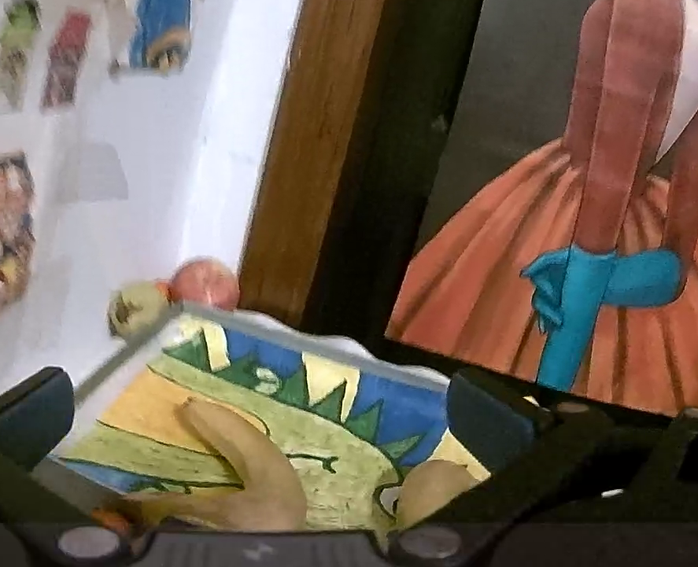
Let me know the depth of the spot at pixel column 263, row 252. (Unit: cm) Answer in JSON.
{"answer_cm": 58.8}
Let me know the depth of the spot at pixel column 233, row 344. (Unit: cm) Answer in JSON.
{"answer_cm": 50.6}
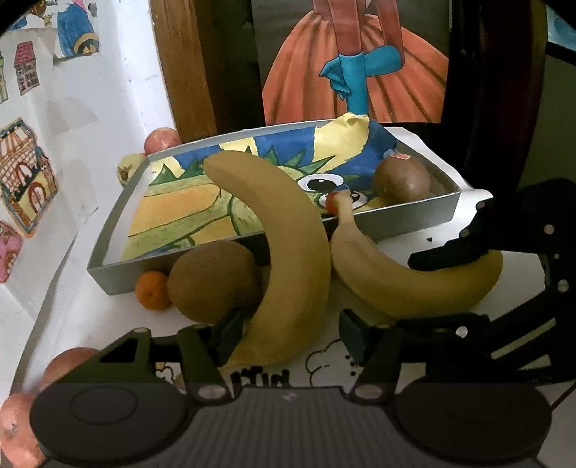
Let me know the depth of the spot at pixel column 401, row 206. (Unit: cm) Answer in JSON.
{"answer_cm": 20.2}
Let me know the depth of the spot at pixel column 425, row 242. (Unit: cm) Answer in JSON.
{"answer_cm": 22.1}
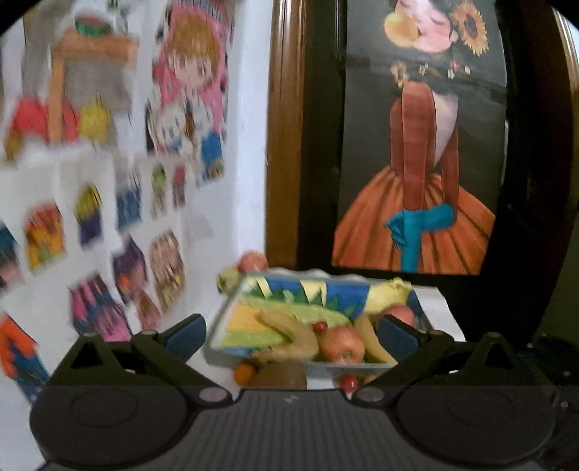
Let me know the depth of the spot at pixel column 189, row 289. (Unit: cm) Answer in JSON.
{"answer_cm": 39.9}
Let me know the depth of the spot at pixel column 450, row 319. (Unit: cm) Answer in JSON.
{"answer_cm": 46.6}
